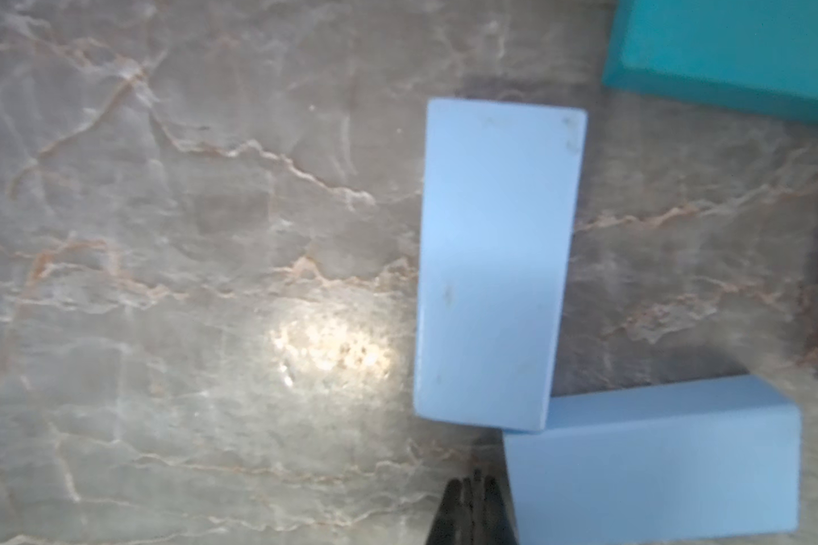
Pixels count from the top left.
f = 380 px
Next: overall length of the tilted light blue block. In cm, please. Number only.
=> 6.0
